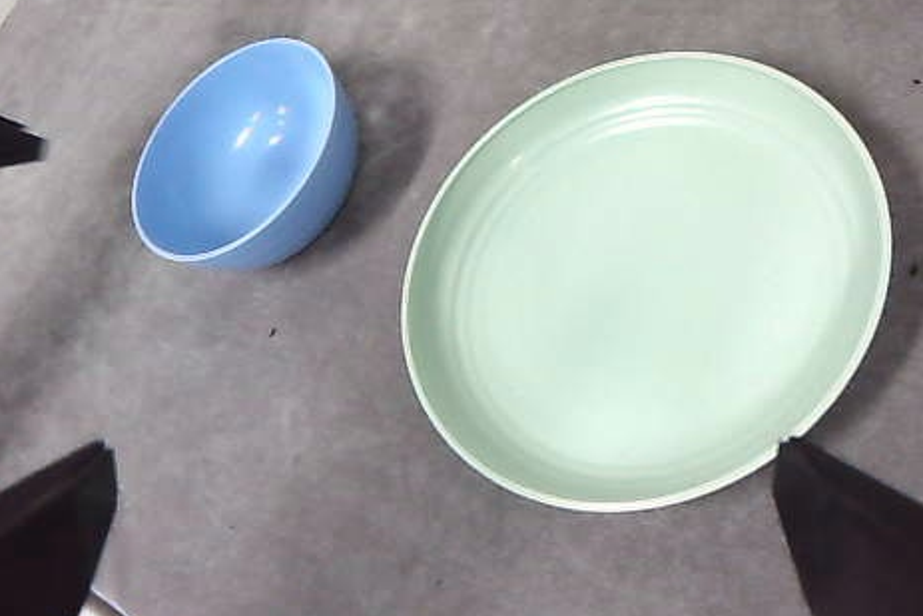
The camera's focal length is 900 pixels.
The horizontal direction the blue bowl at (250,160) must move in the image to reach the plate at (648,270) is right.
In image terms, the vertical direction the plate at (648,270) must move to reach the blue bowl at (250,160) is up.
